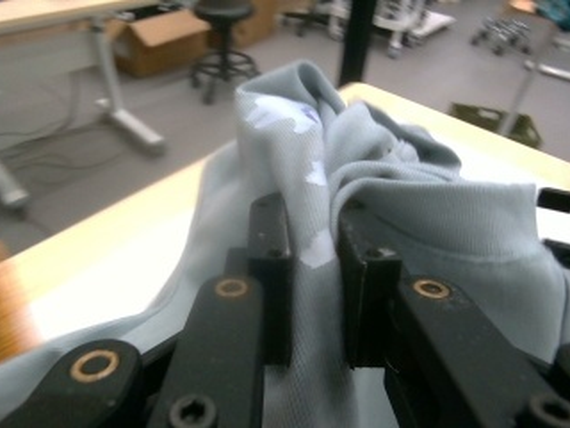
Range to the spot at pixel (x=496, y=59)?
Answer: About 2.831 m
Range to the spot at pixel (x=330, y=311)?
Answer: About 0.085 m
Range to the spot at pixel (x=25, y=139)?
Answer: About 1.682 m
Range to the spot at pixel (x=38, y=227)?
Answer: About 1.317 m
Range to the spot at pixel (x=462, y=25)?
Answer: About 3.363 m
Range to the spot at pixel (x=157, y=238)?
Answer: About 0.425 m
